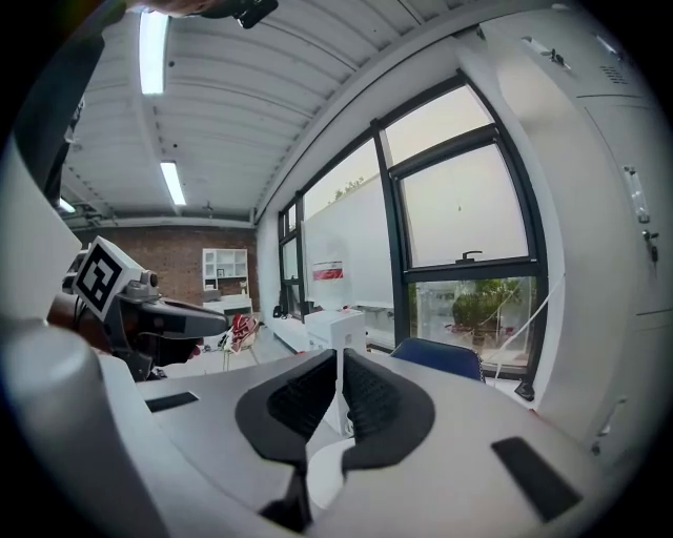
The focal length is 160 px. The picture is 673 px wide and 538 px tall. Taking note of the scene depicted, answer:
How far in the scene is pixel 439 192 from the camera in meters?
0.954

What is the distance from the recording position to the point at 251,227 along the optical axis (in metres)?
3.830

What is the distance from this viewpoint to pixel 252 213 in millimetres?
3656

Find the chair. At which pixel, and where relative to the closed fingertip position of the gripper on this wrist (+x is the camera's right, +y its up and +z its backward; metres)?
(435, 357), offset (0.343, -0.253, -0.360)

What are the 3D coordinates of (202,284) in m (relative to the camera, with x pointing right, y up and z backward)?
(-3.192, -0.323, -3.034)

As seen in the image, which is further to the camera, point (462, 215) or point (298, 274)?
point (298, 274)

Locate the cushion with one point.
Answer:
(328, 474)

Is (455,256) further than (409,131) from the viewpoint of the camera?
No

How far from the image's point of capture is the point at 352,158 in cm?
164.6

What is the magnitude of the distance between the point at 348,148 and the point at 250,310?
12.176 ft

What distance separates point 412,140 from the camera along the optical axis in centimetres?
106.7

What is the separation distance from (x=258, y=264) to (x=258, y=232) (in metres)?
0.822

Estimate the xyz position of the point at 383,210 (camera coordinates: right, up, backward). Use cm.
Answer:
(39.0, 53.4, -134.7)

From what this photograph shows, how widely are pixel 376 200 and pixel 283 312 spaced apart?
108.33 inches

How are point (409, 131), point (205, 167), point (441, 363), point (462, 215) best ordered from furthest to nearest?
1. point (205, 167)
2. point (409, 131)
3. point (462, 215)
4. point (441, 363)

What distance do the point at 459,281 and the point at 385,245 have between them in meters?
0.657

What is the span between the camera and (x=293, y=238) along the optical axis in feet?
9.227

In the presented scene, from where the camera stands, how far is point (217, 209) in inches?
127.99

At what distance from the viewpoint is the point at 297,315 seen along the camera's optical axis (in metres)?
2.896
